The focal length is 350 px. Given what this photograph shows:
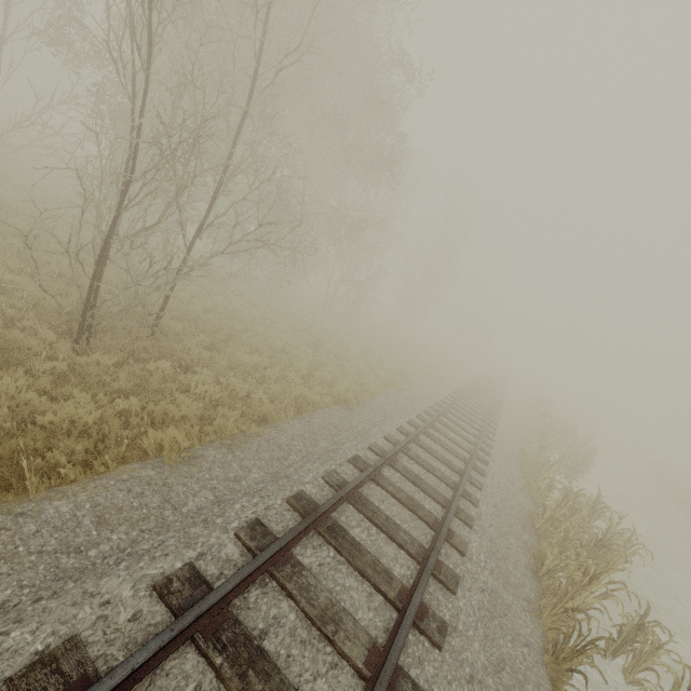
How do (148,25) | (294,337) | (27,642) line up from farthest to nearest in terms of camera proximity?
(294,337) → (148,25) → (27,642)

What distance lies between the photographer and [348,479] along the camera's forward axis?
20.0ft

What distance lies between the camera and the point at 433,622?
4152 millimetres

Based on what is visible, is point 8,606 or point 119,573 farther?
point 119,573

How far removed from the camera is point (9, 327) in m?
6.55

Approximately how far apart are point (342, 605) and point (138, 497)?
263 centimetres

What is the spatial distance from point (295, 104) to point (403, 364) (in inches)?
561

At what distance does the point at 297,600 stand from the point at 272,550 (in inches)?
21.4

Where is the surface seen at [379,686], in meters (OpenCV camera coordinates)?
(0.30, 3.00, 3.04)

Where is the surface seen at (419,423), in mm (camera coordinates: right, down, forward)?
(2289, 2423, 10695)

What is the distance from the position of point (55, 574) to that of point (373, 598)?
322 cm

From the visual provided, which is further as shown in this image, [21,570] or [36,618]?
[21,570]

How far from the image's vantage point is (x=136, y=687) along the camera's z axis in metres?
2.48

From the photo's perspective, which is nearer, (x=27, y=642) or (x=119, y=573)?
(x=27, y=642)

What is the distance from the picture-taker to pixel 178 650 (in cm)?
279

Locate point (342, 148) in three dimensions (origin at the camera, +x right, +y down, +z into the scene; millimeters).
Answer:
(-132, -9669, 16953)

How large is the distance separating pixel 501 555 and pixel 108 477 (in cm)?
672

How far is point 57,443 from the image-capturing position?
178 inches

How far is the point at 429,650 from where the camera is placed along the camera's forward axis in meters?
3.86

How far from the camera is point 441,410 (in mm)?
12328

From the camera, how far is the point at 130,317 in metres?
8.57

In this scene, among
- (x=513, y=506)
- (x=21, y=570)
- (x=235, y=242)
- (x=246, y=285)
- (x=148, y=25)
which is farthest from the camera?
(x=246, y=285)

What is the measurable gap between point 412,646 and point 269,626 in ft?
5.53
